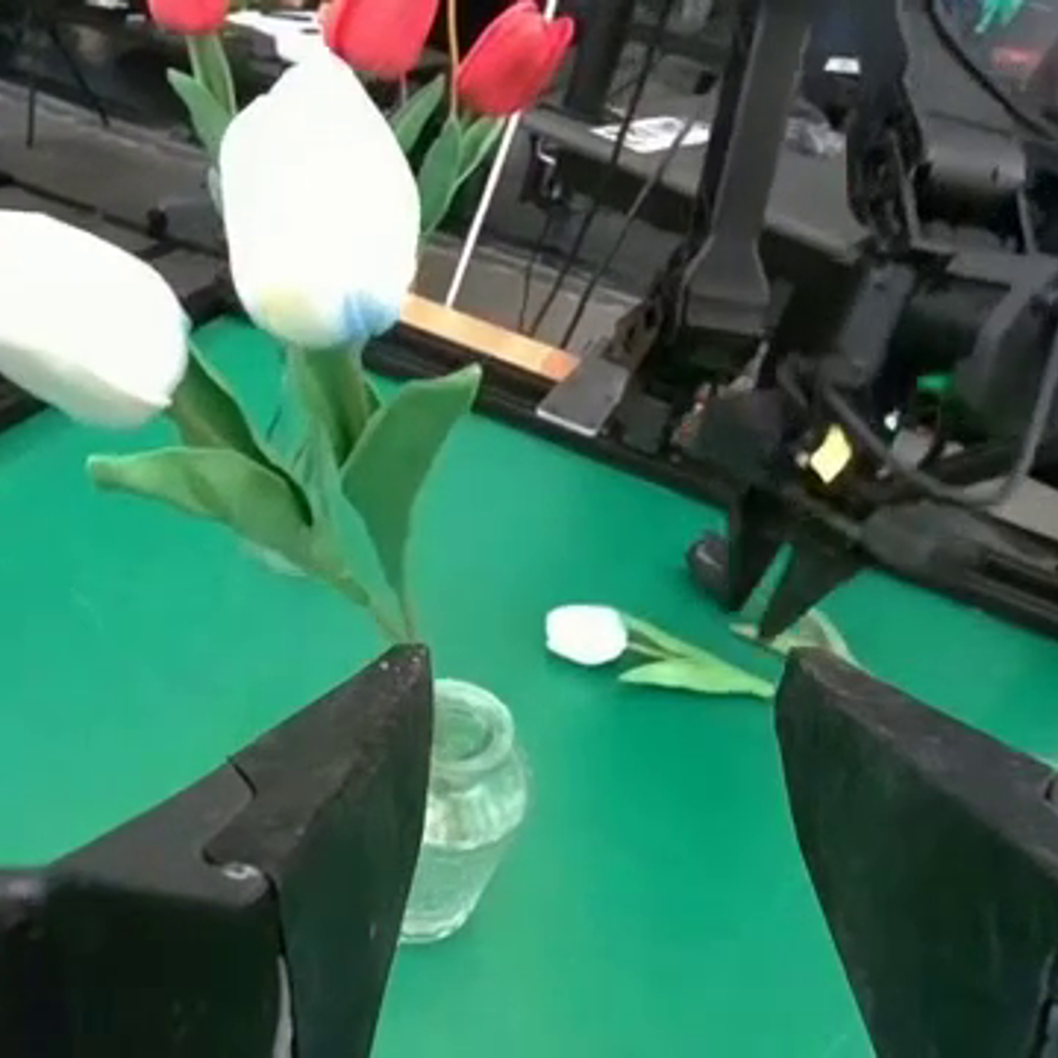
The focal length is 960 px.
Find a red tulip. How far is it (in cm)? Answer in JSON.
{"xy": [509, 63], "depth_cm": 36.4}
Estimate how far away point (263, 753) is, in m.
0.079
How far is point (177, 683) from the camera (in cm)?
45.9
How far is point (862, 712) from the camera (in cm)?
8.7
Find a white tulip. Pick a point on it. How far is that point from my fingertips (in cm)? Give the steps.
Where the fingertips would meet: at (590, 705), depth ~ 11.0 cm
White tulip: at (321, 204), depth ~ 15.0 cm
Ahead = object depth - fingertip depth = 15.0 - 11.0 = 4.0 cm
Right of the fingertips ~ -3.9 cm
Down from the fingertips ~ -7.2 cm
Distance = sqrt(ahead**2 + right**2 + down**2) = sqrt(4.0**2 + (-3.9)**2 + (-7.2)**2) = 9.1 cm
